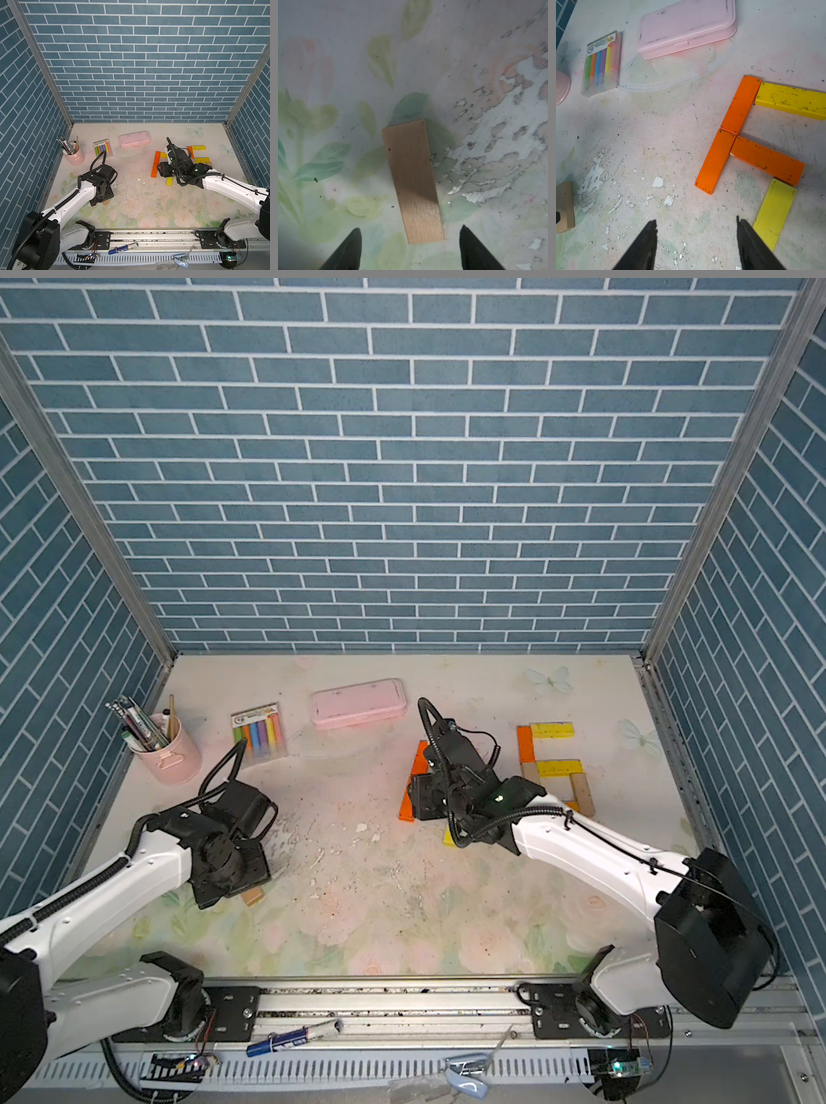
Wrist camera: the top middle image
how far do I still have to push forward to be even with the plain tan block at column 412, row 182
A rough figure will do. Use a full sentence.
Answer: To be level with the plain tan block at column 412, row 182, the gripper must still advance 2cm.
